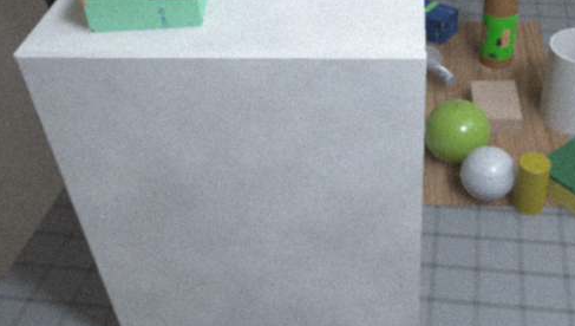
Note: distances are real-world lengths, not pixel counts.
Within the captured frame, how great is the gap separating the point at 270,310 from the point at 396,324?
10.2 cm

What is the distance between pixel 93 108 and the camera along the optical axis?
1.556 feet

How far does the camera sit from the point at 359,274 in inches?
21.53

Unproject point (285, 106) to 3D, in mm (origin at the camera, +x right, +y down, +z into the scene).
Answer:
(-1, -35, 453)

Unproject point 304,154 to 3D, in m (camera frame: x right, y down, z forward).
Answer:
(0.011, -0.006, 0.476)

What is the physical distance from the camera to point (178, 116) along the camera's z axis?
1.540 feet

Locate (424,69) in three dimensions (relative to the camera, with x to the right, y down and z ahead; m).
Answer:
(0.081, -0.056, 0.421)

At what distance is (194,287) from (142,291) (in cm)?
4.3

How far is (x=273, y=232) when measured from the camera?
52.8cm

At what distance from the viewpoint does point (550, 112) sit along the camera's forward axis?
2.677ft

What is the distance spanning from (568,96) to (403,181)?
39.6cm

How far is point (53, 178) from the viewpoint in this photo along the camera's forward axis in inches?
90.10

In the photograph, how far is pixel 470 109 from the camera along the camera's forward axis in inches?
29.95

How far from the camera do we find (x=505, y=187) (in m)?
0.71

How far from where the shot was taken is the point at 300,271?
553 millimetres
